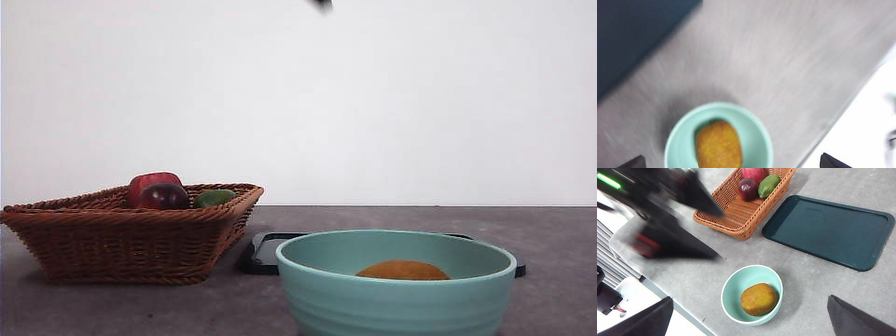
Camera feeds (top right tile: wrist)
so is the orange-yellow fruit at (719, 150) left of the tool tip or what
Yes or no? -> yes
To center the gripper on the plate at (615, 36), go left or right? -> left
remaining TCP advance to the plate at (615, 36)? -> 22.9 cm from the fingertips.
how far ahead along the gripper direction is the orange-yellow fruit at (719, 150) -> Close to 13.9 cm.
